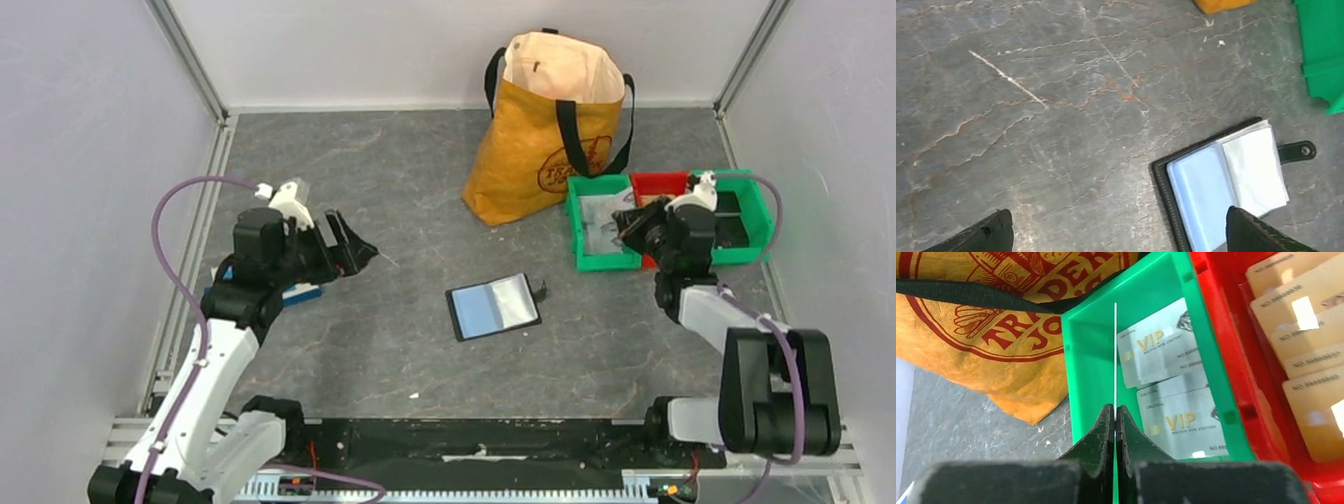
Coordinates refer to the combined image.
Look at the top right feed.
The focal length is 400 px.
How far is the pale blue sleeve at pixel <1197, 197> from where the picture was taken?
379 millimetres
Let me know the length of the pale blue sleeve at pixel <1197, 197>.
98 millimetres
